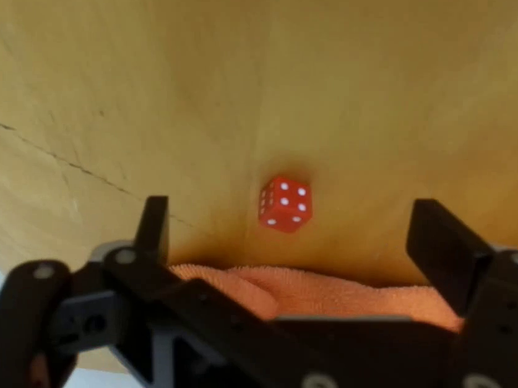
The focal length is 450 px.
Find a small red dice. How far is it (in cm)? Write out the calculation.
Position in the image: (284, 205)
Edges: (259, 197), (311, 212)
Size in the image = √((311 − 259)² + (212 − 197)²) = 54 px
Physical size ≈ 2.1 cm
Depth = focal length × physical size / size in the image = 450 × 2.1 / 54 = 17.5 cm
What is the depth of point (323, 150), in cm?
16.2
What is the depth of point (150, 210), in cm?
14.3
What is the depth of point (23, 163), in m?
0.19
